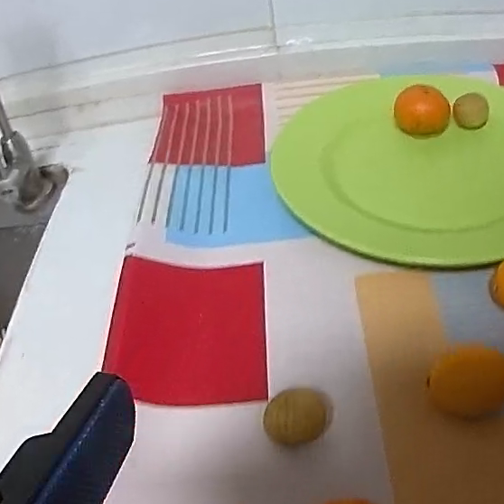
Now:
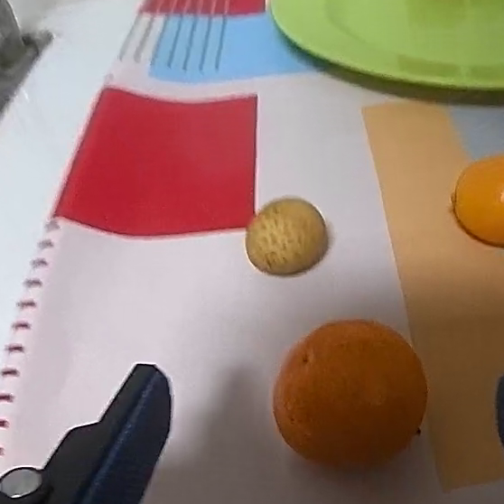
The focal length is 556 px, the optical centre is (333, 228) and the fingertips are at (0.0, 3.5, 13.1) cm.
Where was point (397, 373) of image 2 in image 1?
out of view
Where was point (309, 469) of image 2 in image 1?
out of view
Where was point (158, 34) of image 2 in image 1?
[170, 188]
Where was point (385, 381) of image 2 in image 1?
out of view
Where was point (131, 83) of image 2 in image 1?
[151, 250]
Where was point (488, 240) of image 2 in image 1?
[457, 414]
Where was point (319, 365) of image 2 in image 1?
out of view
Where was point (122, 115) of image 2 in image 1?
[146, 285]
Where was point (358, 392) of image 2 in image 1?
out of view
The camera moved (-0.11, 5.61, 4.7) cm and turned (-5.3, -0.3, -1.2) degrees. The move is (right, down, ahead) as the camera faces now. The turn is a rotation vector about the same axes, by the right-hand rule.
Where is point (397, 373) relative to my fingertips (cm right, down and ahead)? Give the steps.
Same point in image 1: out of view, so can't triangulate
Depth: about 13.0 cm
Right of the camera: about 1.6 cm
Down from the camera: about 3.5 cm
From the fingertips = (right, down, depth) - fingertips = (1.6, 3.5, 13.0) - (0.0, 3.5, 13.1) = (1.6, 0.0, -0.1) cm
Would closing now pinch that exact spot? yes
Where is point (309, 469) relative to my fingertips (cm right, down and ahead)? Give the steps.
Same point in image 1: out of view, so can't triangulate
Depth: about 14.3 cm
Right of the camera: about -0.7 cm
Down from the camera: about 6.6 cm
From the fingertips = (right, down, depth) - fingertips = (-0.7, 6.6, 14.3) - (0.0, 3.5, 13.1) = (-0.7, 3.1, 1.2) cm
Would closing now pinch that exact spot? no
